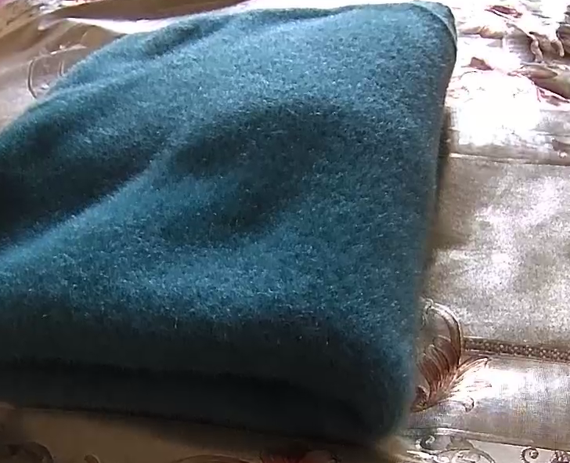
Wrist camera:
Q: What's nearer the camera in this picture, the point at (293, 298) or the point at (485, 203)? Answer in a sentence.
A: The nearer one is the point at (293, 298).
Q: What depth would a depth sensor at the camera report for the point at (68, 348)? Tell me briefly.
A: Approximately 17.9 cm.
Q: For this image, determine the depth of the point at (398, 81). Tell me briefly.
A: 25.1 cm from the camera.
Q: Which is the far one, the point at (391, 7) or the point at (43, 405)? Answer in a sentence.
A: That's the point at (391, 7).
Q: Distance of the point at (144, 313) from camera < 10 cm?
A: no
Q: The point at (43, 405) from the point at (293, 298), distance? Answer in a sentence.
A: I'd say 11.3 cm.
